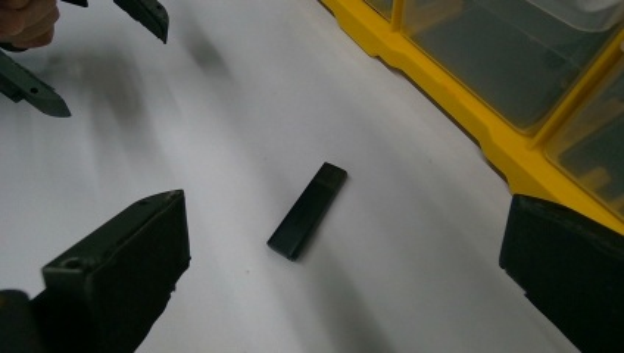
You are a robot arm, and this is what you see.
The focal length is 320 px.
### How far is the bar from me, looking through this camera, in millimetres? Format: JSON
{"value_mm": 180}

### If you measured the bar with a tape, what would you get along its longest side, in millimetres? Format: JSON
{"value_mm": 62}

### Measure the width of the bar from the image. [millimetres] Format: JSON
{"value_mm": 17}

